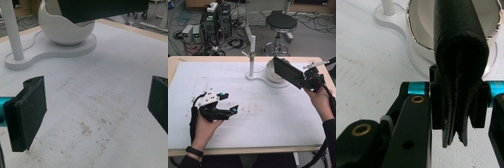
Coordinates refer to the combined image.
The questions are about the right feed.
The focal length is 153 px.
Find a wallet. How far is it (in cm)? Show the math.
Pixel: (460, 59)
Endpoints: (439, 73), (483, 73)
Span in pixels = 483 - 439 = 44 px
Actual span ≈ 1.9 cm
Depth = focal length · actual span / span in pixels = 153 · 1.9 / 44 = 6.6 cm
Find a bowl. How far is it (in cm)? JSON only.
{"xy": [418, 28], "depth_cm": 22.4}
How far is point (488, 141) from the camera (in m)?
0.22
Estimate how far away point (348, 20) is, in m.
0.30
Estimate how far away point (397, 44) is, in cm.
28.5
